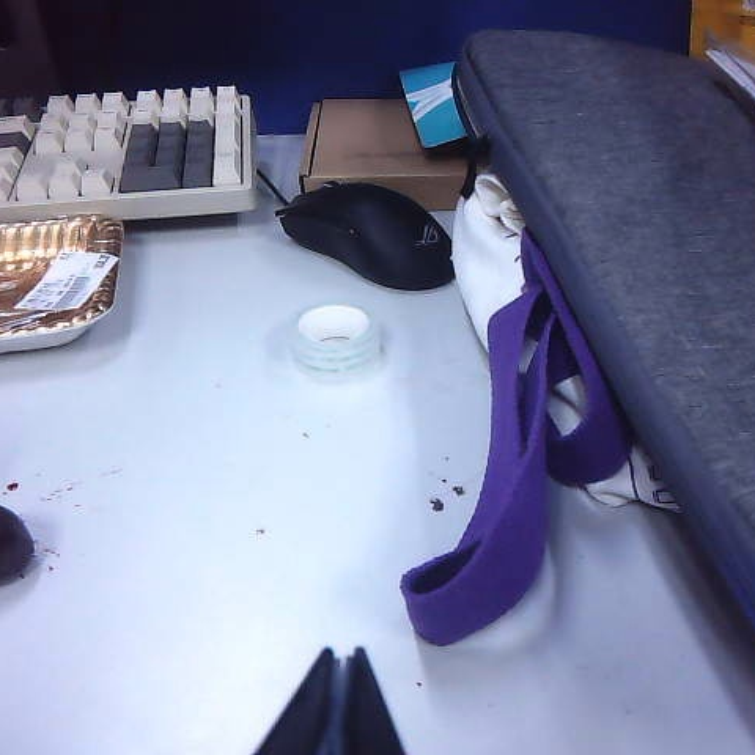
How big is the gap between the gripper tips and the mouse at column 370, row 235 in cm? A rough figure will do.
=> 35 cm
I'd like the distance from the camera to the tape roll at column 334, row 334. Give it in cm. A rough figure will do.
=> 37 cm
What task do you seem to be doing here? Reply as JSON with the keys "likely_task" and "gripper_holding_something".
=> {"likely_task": "picking up or tidying items on a desk", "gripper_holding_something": false}
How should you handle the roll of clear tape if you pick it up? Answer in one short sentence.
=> Grip it lightly by its ring so that it doesn't get squashed or stick to your fingers.
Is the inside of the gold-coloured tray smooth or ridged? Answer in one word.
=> Ridged
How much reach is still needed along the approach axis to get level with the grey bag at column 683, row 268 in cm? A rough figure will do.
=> 20 cm
